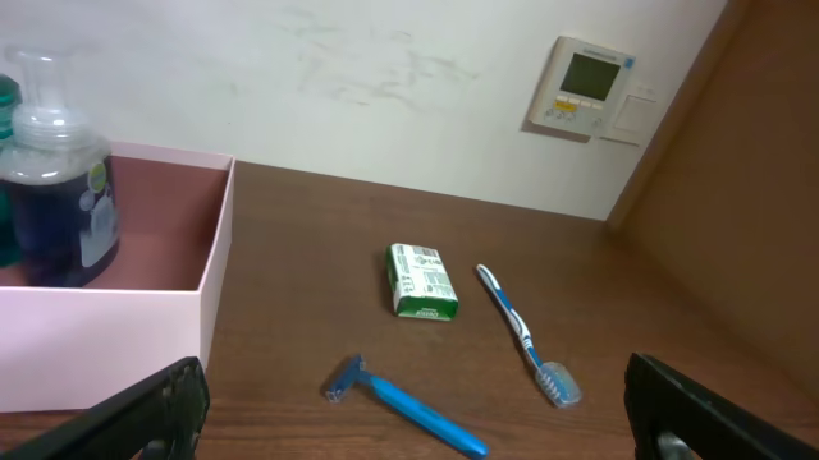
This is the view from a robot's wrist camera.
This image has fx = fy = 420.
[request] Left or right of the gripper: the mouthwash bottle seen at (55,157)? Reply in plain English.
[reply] Hmm, left.
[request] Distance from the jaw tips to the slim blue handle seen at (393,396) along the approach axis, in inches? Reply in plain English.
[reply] 5.5 in from the fingertips.
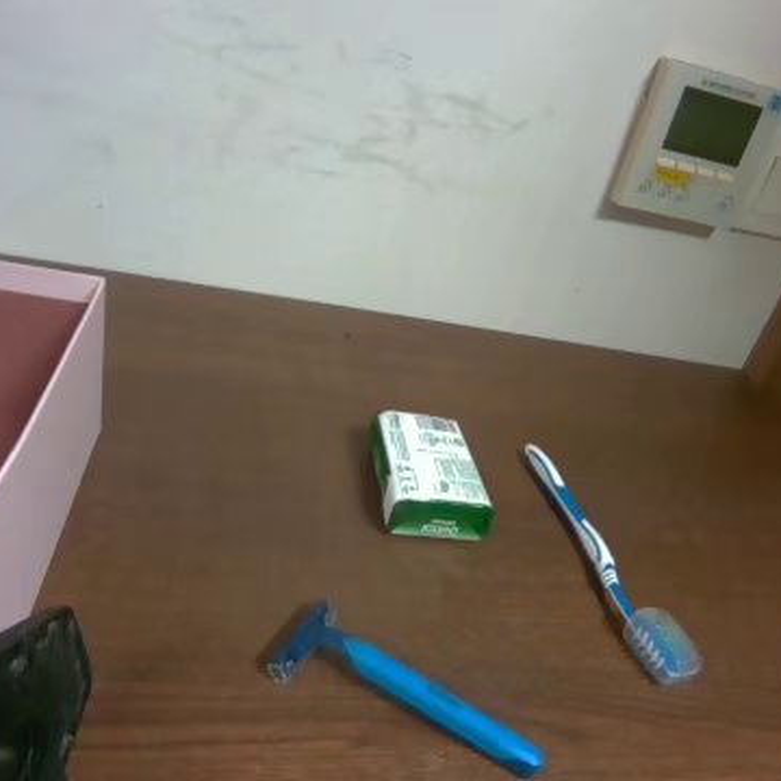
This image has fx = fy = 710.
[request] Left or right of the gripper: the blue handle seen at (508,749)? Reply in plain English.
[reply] Hmm, right.
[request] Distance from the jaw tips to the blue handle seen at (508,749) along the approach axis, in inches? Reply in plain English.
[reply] 4.7 in from the fingertips.
